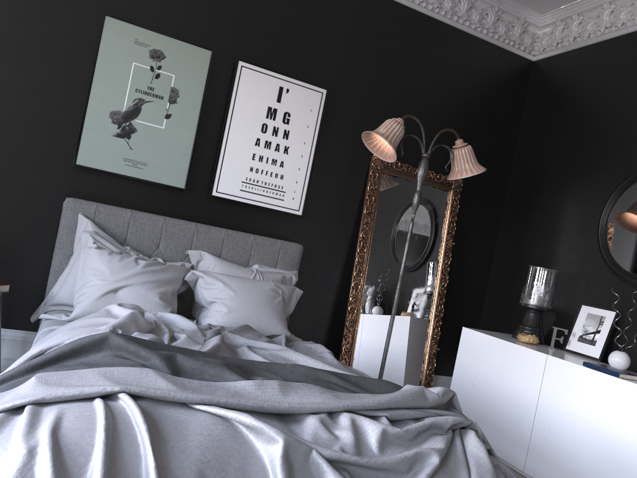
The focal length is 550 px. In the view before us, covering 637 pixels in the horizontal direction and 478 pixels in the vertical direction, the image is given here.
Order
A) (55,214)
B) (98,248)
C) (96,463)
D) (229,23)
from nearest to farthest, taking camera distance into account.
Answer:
(96,463) → (98,248) → (55,214) → (229,23)

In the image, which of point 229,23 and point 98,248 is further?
point 229,23

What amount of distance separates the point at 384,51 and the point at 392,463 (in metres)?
3.79

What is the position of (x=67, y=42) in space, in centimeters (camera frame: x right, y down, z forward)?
(-172, -143, 379)

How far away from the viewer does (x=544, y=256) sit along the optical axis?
16.0 ft

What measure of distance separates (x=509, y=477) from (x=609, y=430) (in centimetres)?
153

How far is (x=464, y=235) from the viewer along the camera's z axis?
5.29 metres

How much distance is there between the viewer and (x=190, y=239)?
407cm

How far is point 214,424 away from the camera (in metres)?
1.83

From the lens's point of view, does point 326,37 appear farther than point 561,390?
Yes

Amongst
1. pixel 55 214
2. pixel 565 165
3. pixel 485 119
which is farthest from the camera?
pixel 485 119

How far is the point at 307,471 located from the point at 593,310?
334 centimetres

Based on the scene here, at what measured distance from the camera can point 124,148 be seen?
12.9 ft

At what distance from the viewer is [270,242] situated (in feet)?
14.2

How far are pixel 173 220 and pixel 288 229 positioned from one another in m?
0.96

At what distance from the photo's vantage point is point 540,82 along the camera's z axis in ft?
17.4

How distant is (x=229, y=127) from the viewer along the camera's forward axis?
423 cm

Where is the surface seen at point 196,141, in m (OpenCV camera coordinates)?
(-0.93, -0.82, 4.19)

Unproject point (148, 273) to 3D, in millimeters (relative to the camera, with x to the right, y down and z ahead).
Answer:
(-1075, 149, 3498)

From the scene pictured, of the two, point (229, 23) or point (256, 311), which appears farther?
point (229, 23)

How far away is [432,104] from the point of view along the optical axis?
16.4 feet

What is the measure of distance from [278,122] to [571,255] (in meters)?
2.67

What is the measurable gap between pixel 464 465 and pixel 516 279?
3.39 m
